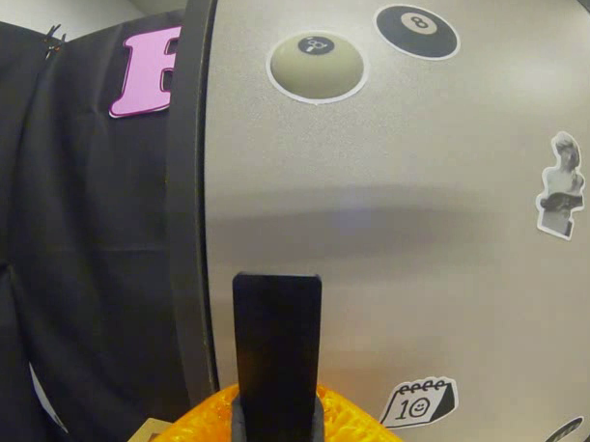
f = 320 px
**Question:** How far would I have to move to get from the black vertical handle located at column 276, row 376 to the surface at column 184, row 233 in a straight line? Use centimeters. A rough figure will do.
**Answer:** 8 cm

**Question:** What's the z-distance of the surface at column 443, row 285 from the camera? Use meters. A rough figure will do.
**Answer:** 0.13 m

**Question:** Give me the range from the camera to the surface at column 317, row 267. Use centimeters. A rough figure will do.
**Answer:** 13 cm

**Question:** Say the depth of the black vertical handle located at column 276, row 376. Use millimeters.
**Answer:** 93 mm

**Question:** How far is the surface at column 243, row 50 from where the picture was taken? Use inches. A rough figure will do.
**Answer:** 5 in

